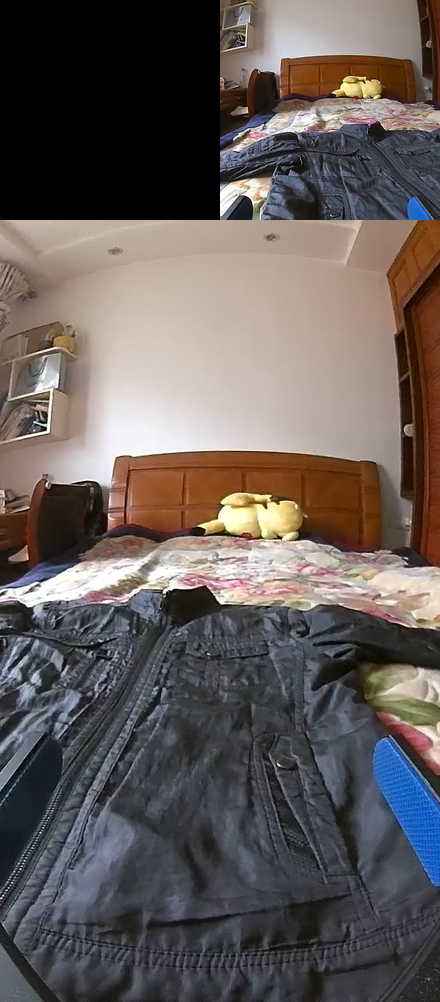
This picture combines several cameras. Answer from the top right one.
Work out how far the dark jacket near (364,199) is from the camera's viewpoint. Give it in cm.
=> 25.2 cm
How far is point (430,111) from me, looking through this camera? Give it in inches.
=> 44.4 in
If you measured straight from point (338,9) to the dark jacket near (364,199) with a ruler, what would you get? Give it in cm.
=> 206.2 cm
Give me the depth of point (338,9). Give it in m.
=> 1.880 m
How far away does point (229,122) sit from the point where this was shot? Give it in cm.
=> 138.4 cm
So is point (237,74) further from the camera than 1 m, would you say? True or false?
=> true
